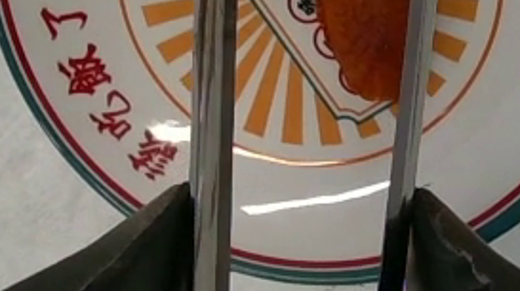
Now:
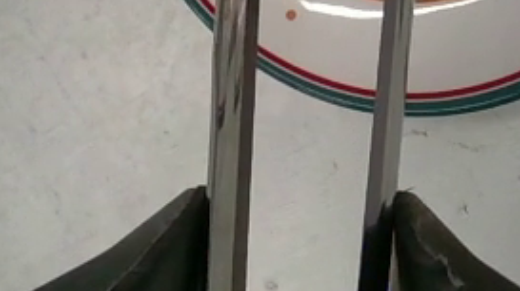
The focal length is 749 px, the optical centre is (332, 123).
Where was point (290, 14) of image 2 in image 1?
hidden
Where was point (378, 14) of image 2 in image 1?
[299, 178]
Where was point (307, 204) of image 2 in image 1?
out of view
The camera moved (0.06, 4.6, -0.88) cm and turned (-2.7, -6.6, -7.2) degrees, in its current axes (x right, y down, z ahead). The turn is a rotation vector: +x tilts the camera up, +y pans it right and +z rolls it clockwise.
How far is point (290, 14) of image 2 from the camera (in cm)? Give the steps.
Same point in image 1: hidden, so can't triangulate
Depth by eye ≈ 27.2 cm
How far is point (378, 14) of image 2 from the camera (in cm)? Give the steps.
Same point in image 1: (299, 178)
Lens distortion: small
Corrected for the turn = (299, 178) rotated by (2.7, 6.6, 7.2) degrees = (381, 144)
Shift in y = 144 − 14 = 130 px
Pixels from centre = 144 − 123 = 21 px
Depth = (focal length × move down − pixels from centre × move ahead) ÷ shift = (749 × 4.6 − 21 × (-0.88)) ÷ 130 = (3445.4 − (-18.48)) ÷ 130 = 3463.88 ÷ 130 = 26.6 cm
